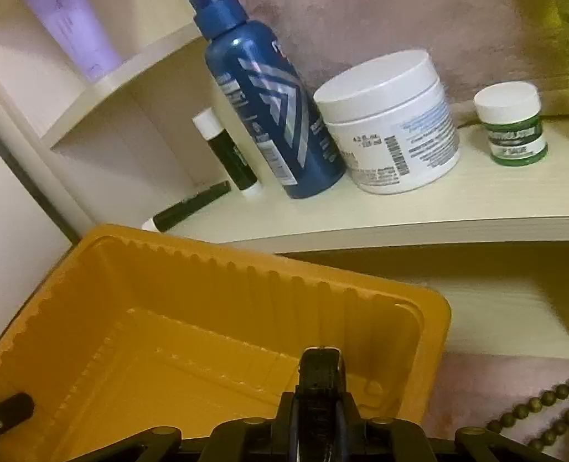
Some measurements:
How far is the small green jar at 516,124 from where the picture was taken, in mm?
approx. 161mm
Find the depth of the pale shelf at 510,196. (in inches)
approx. 6.3in
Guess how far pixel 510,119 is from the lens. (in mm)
approx. 161mm
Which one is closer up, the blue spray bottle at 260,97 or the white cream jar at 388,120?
the white cream jar
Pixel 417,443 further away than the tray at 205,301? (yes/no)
no
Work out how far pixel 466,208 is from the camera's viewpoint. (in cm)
approx. 16.9cm
